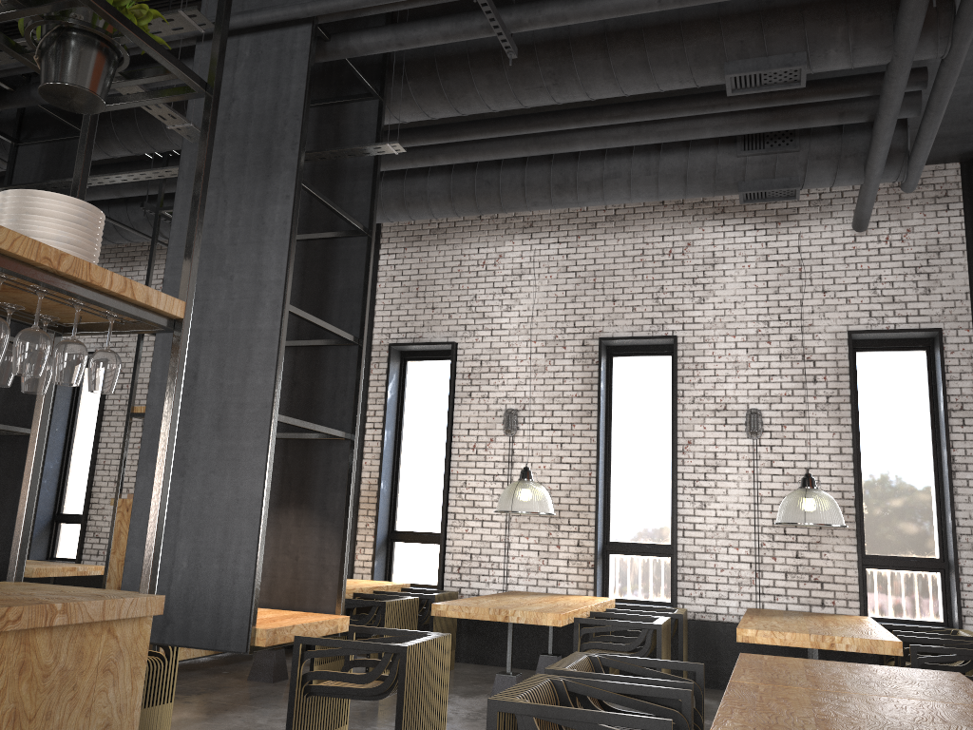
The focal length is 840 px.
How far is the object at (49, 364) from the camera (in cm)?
290.1
